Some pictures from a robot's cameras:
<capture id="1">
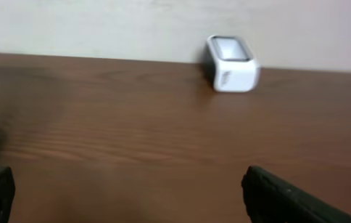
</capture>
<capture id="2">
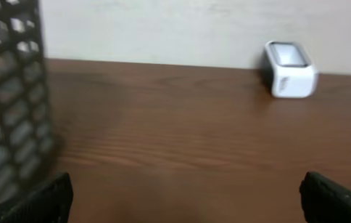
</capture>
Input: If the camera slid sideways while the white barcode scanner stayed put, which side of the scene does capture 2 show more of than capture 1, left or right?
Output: left
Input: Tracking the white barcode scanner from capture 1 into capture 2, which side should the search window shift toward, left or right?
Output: right
